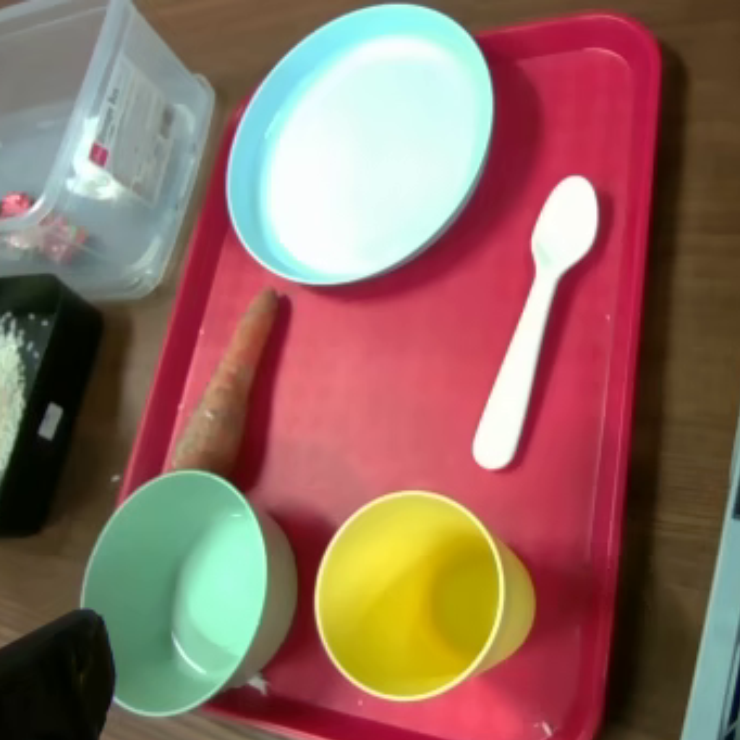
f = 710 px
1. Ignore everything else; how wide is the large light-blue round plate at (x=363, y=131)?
18.8 cm
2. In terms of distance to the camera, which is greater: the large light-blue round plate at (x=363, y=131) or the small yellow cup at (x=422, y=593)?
The large light-blue round plate is deeper.
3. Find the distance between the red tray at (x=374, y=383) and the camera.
I'd estimate 39.9 cm.
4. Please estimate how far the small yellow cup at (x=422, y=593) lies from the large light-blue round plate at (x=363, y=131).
roughly 29.8 cm
